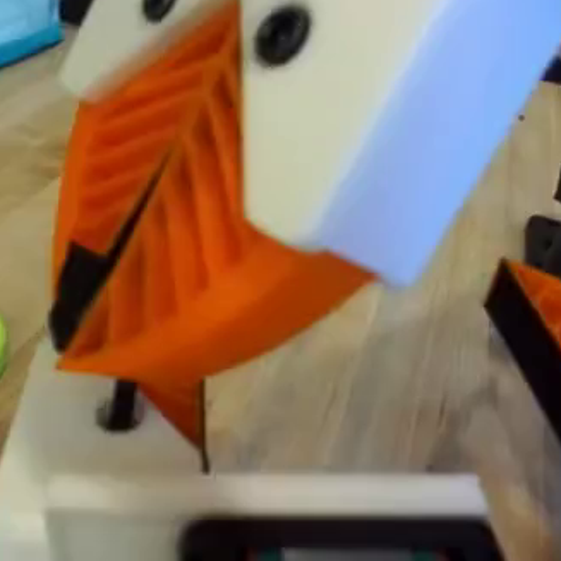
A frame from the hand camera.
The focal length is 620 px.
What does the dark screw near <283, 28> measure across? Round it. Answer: A gripper closing on the dark screw near <283, 28> needs an opening of about 1 centimeter.
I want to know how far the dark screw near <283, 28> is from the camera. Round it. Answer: Looking through the camera, the dark screw near <283, 28> is about 11 centimeters away.
